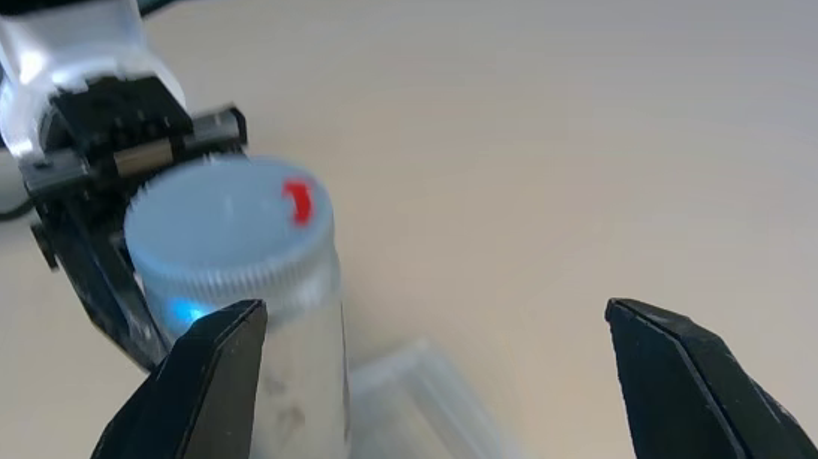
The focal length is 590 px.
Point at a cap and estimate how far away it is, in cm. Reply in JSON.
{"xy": [226, 229], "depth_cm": 14.0}
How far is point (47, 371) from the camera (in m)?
0.344
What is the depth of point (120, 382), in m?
0.343
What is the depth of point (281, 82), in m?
0.599
